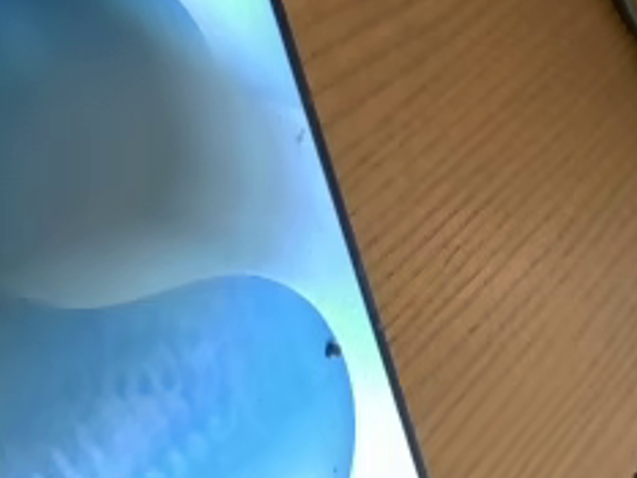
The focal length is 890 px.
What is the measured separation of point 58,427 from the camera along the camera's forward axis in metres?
0.109

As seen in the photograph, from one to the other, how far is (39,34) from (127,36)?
13 mm

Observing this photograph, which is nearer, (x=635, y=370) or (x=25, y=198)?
(x=25, y=198)

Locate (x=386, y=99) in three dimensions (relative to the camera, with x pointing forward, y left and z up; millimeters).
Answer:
(167, -12, 26)

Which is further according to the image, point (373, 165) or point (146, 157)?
point (373, 165)

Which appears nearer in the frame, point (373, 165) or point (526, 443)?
point (373, 165)

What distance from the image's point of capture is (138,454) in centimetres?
11.8

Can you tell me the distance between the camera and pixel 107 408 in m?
0.114

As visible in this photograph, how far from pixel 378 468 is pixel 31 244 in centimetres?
7.5

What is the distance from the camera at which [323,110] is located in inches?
6.09

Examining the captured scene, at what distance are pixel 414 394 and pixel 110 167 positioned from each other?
0.089 metres

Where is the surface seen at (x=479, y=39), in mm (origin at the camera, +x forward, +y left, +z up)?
(189, -33, 42)

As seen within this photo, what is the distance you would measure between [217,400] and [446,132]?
3.21 inches

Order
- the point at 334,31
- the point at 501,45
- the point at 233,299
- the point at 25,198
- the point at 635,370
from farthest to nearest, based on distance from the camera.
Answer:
the point at 635,370, the point at 501,45, the point at 334,31, the point at 233,299, the point at 25,198

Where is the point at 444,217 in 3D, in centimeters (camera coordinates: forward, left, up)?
(18.3, -2.5, 0.5)

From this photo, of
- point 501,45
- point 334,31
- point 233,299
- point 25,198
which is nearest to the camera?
point 25,198

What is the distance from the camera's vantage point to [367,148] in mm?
164

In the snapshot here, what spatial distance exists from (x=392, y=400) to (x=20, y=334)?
7.3 centimetres

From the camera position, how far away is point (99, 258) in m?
0.113

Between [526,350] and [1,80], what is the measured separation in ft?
0.470

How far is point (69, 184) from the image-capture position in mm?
109

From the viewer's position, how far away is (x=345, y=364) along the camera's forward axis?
5.77 inches

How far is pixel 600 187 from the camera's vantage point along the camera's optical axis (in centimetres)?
23.2
